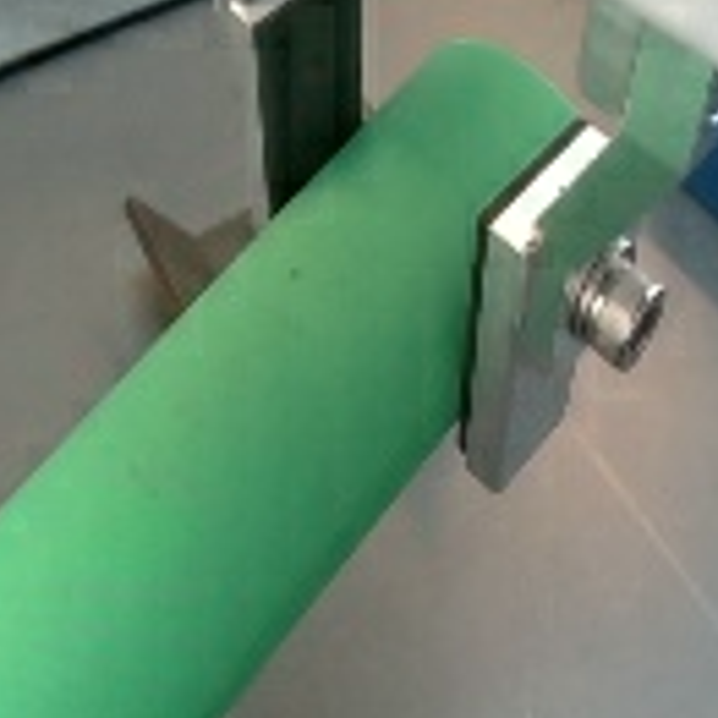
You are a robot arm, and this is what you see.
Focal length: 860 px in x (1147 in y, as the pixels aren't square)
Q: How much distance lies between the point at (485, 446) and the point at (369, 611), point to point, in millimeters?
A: 200
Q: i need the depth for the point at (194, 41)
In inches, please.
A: 21.1
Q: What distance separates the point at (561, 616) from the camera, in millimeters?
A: 311
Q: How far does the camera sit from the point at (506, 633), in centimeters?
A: 30.8
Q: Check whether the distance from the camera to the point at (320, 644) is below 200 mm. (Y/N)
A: N
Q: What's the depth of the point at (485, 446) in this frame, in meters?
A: 0.128
